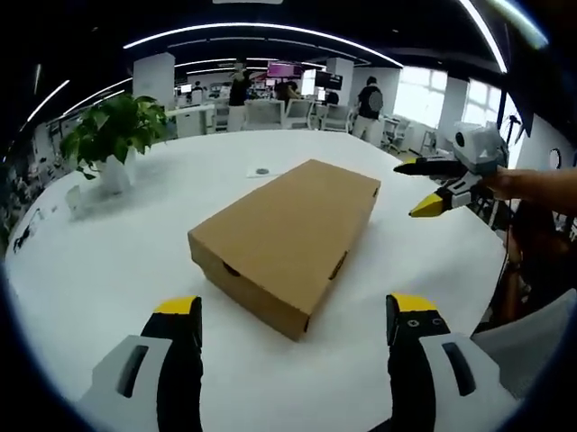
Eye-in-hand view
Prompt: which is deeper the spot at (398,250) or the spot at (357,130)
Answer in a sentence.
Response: Seen from the camera, of the spot at (398,250) and the spot at (357,130) the further one is the spot at (357,130).

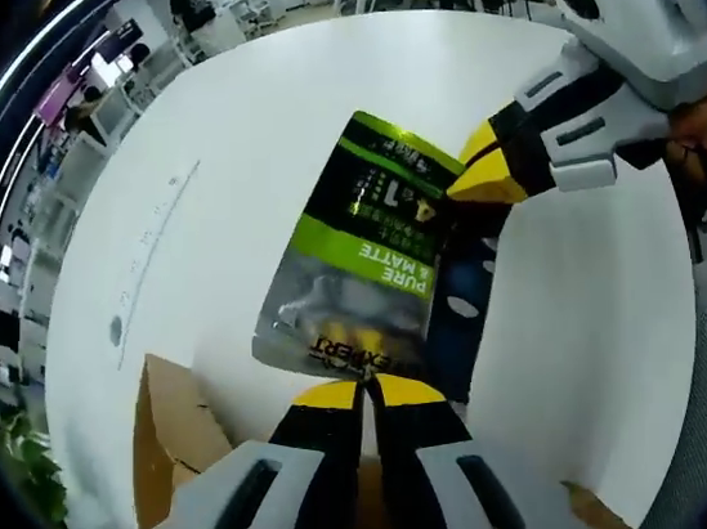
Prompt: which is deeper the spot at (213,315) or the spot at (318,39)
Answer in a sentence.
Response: Seen from the camera, of the spot at (213,315) and the spot at (318,39) the further one is the spot at (318,39).

